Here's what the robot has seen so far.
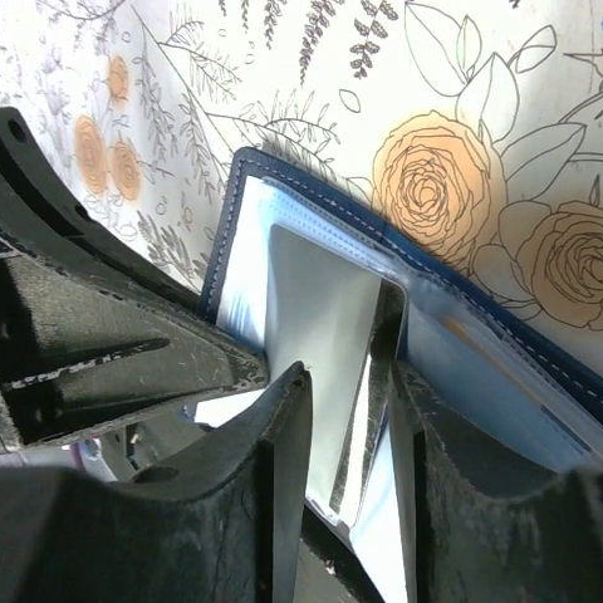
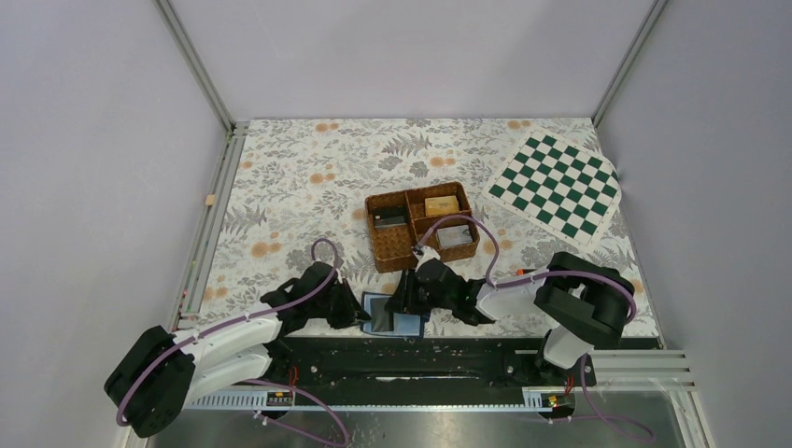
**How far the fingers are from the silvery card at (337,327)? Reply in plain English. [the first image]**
Straight-line range from the fingertips to the silvery card at (337,327): 1.5 centimetres.

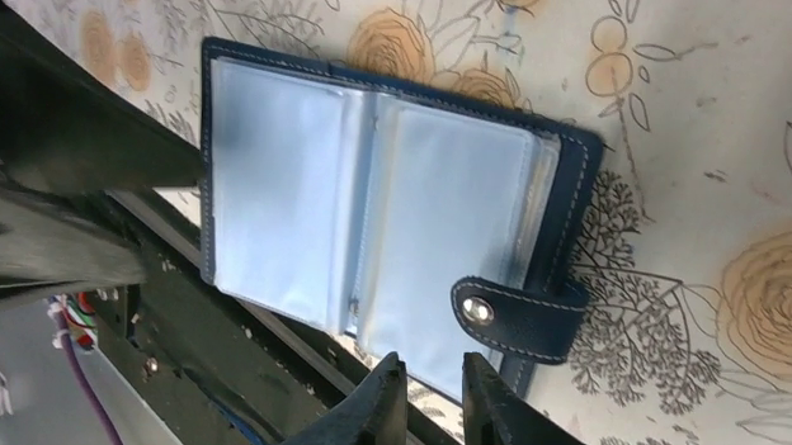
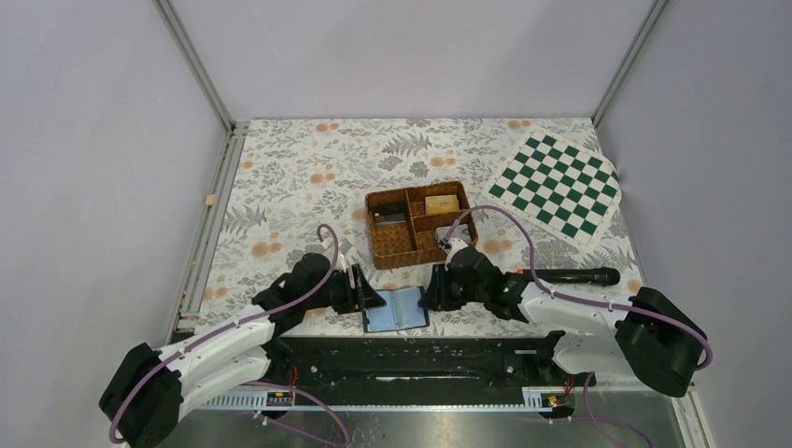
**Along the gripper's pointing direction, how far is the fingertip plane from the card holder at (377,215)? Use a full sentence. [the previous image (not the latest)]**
The gripper's remaining advance to be level with the card holder at (377,215) is 6.5 centimetres.

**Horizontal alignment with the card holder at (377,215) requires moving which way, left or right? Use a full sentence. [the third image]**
With respect to the fingers, the card holder at (377,215) is located on the left.

